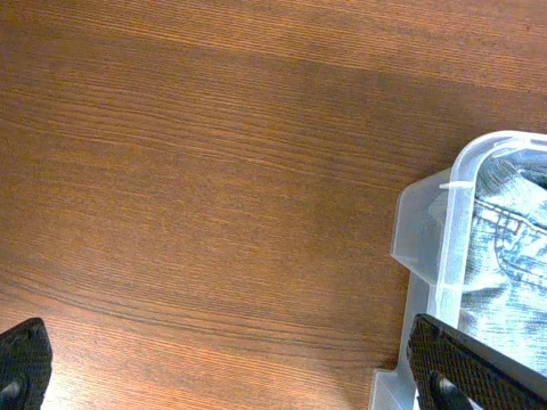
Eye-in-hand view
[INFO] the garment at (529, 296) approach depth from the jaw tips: 11.0cm.
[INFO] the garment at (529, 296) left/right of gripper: Right.
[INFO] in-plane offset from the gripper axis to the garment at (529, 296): Right: 18.7cm, then down: 7.9cm.
